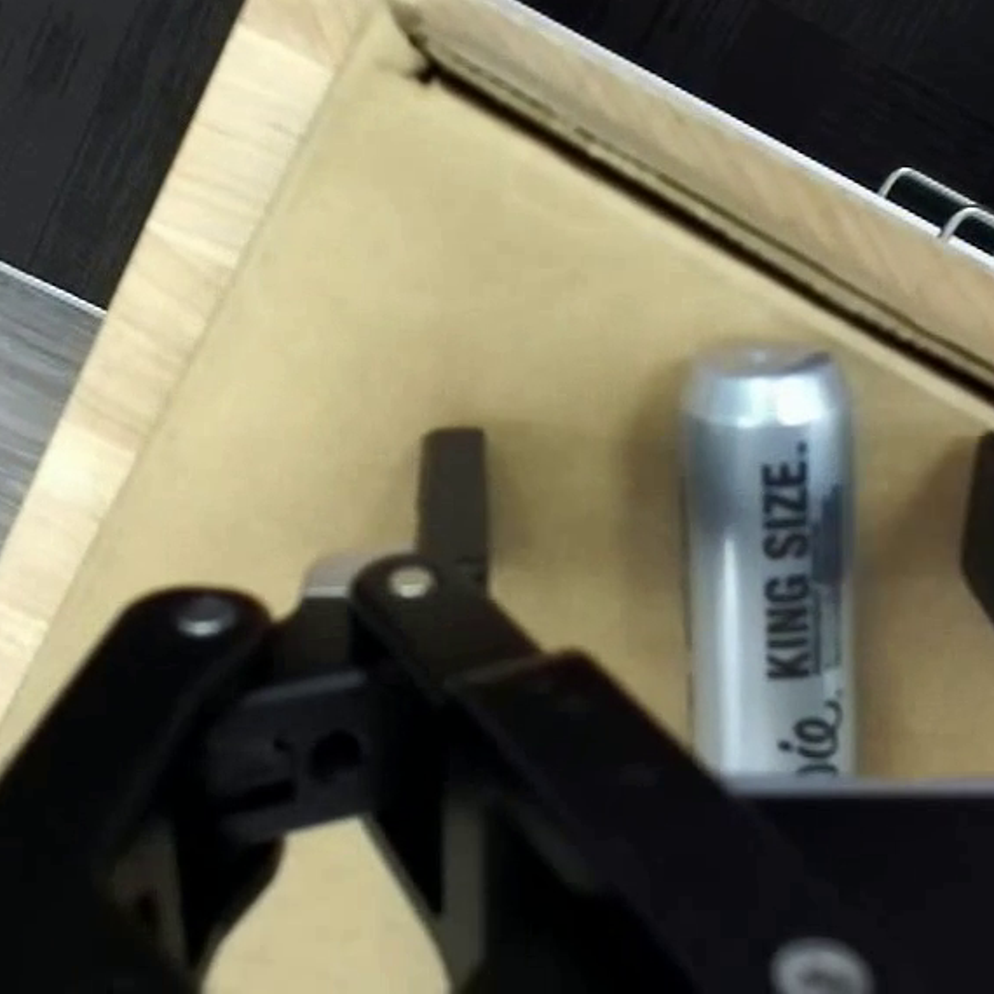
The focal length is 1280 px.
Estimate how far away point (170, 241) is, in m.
0.243
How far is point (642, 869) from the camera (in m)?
0.078
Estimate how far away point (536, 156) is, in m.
0.158
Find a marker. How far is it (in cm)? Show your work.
Pixel: (771, 576)
Endpoints: (688, 563), (850, 562)
Size in pixels = √((850 - 688)² + (563 - 562)²) = 162 px
True size ≈ 1.9 cm
Depth = focal length · true size / size in pixels = 1280 · 1.9 / 162 = 15.0 cm
